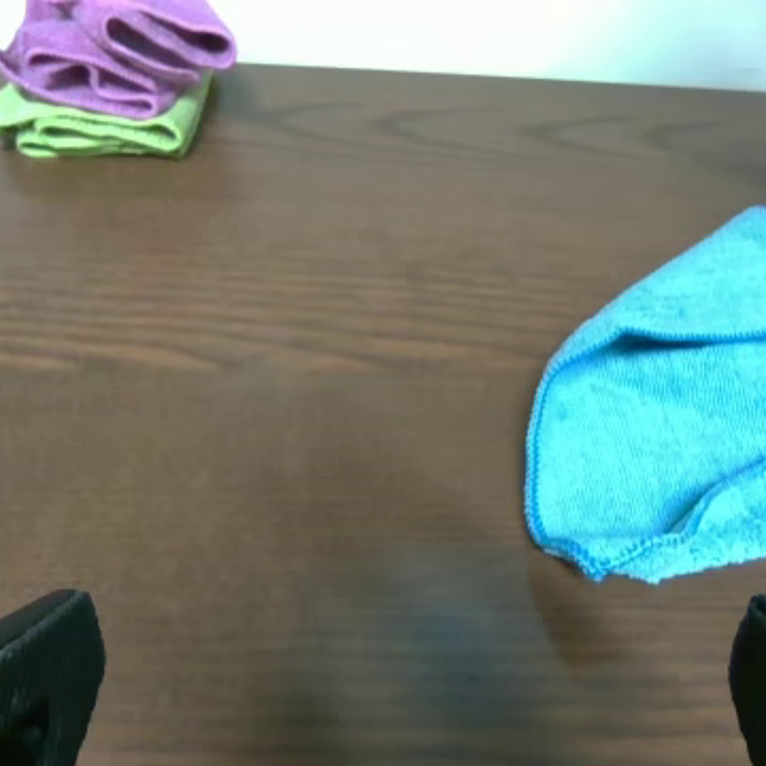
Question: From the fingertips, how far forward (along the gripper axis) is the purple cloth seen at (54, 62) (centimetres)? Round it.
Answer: Approx. 36 cm.

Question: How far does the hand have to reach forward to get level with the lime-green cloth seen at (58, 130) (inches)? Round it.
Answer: Approx. 15 in.

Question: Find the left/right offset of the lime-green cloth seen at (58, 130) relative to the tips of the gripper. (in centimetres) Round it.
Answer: 22 cm to the left.

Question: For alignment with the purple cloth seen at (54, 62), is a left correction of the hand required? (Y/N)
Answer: Y.

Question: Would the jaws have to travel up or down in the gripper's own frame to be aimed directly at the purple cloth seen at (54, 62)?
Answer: Up.

